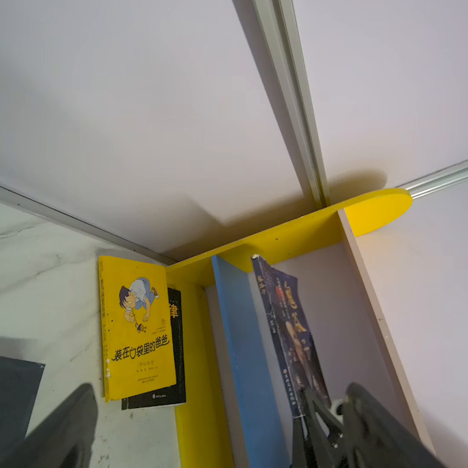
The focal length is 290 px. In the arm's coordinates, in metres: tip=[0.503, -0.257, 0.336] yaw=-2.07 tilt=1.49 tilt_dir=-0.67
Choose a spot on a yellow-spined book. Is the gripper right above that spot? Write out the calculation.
Yellow-spined book: at (138, 351)
Spot straight below the gripper: left of the picture
Gap right in the picture ≈ 0.245 m
Gap up in the picture ≈ 0.235 m
Picture right, in the arm's axes = (cos(yaw), sin(yaw)) = (cos(-2.07), sin(-2.07)) = (-0.479, -0.878)
Picture up, in the arm's axes = (-sin(yaw), cos(yaw)) = (0.878, -0.479)
Move = gap right × picture right + gap up × picture up = 0.245 × (-0.479, -0.878) + 0.235 × (0.878, -0.479) = (0.089, -0.328) m
Goal = tip + move = (0.503, -0.257) + (0.089, -0.328) = (0.592, -0.585) m
Length of the move = √(0.089² + (-0.328)²) = 0.340 m
Lined up (within 0.02 m)? 0.340 ≥ 0.02, so no
